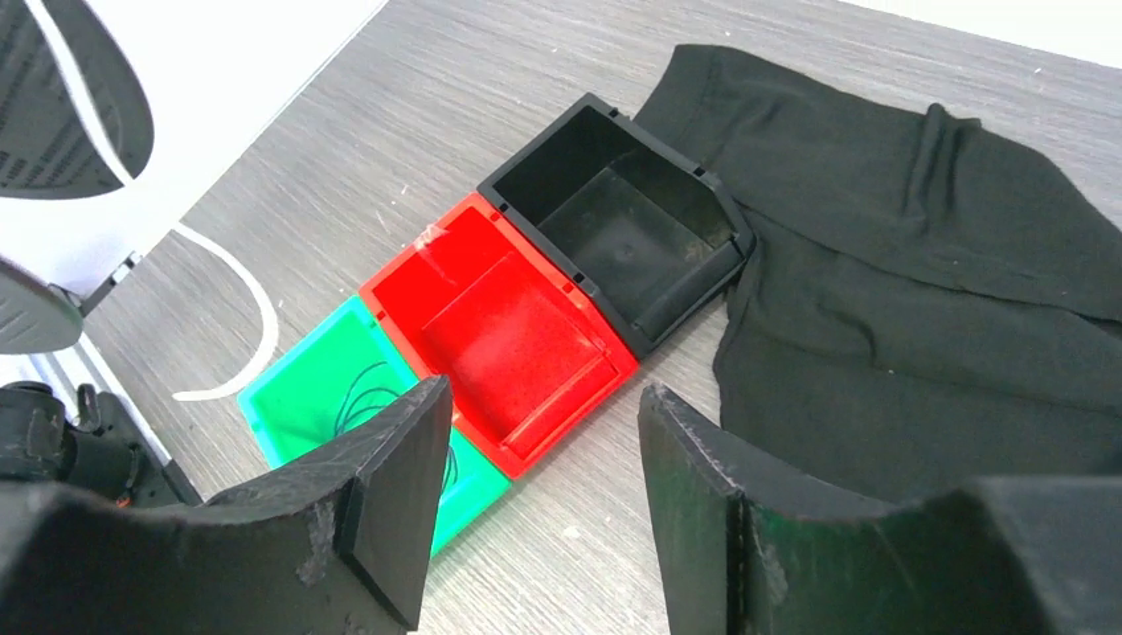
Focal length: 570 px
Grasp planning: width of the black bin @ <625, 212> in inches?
about 5 inches

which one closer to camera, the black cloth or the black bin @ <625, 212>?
the black cloth

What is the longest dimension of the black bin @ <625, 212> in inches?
about 7 inches

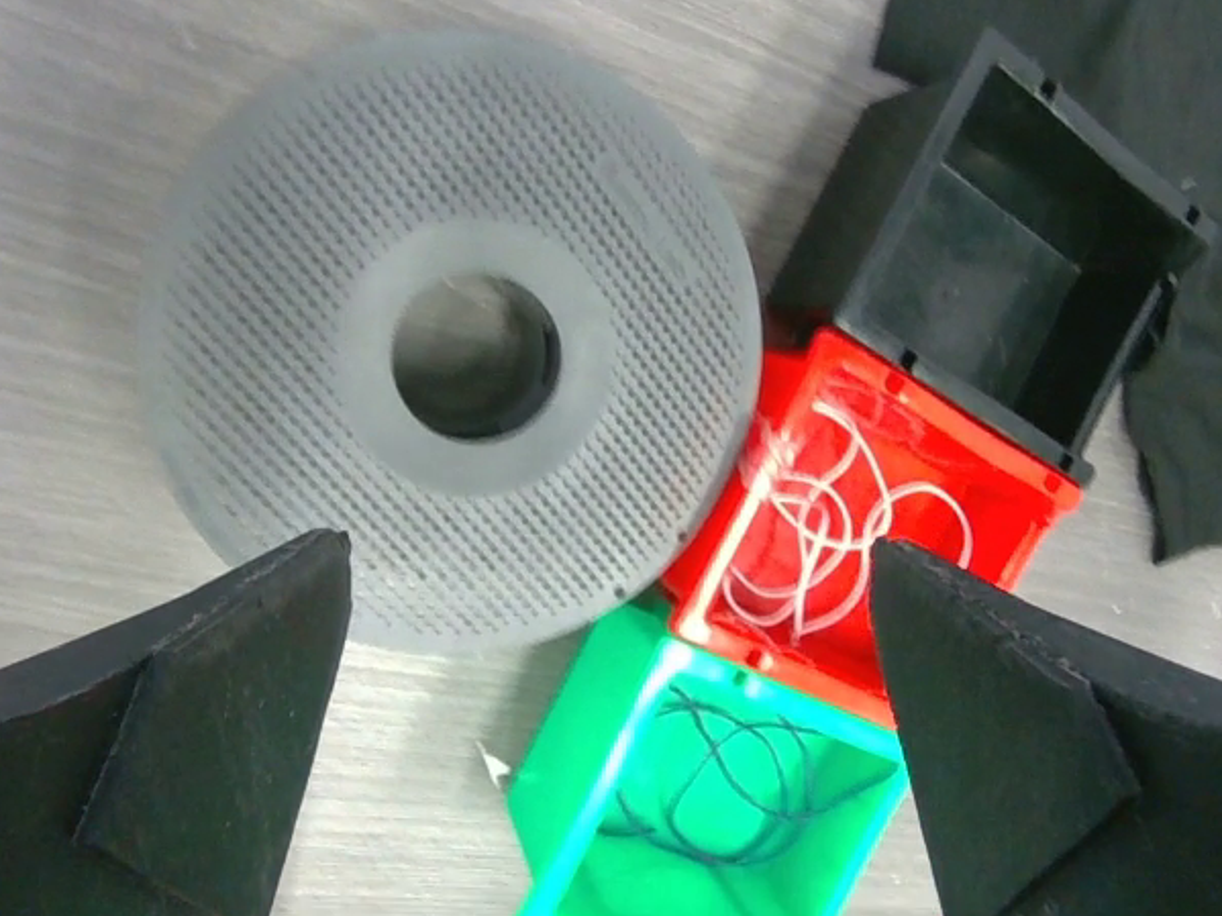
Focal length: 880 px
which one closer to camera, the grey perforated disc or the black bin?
the grey perforated disc

